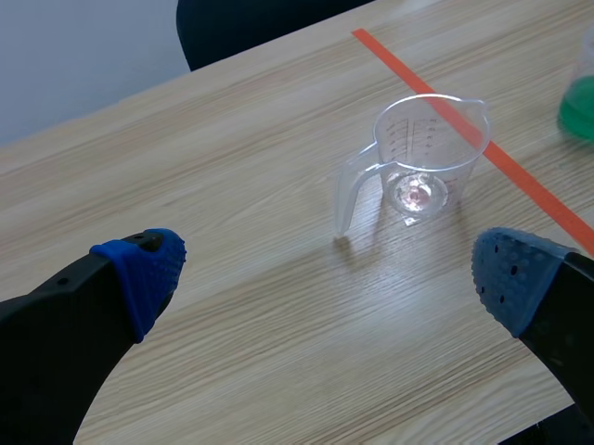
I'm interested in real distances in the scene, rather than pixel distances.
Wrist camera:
the point at <148, 396> ↔ the point at <294, 345> distance - 13.0 centimetres
nearest to cam (the point at <469, 414>|the point at <97, 398>) - the point at <469, 414>
front-most of the point at <127, 150>, the point at <294, 345> - the point at <294, 345>
